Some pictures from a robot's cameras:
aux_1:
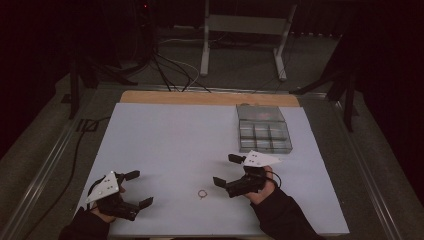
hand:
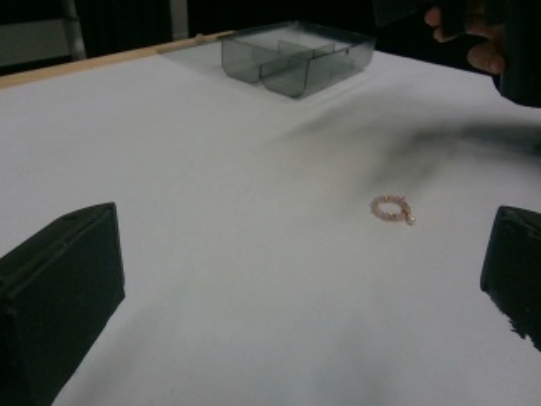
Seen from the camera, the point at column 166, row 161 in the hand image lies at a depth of 28.7 cm.
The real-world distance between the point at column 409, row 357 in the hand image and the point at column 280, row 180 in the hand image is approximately 15.2 cm.
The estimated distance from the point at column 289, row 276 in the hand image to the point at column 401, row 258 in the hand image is 7.1 cm.
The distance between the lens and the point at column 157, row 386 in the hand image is 14.8 cm.
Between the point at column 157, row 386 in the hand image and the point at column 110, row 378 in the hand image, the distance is 2.0 cm.
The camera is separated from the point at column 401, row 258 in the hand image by 22.1 cm.
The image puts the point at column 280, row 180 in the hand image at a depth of 27.8 cm.
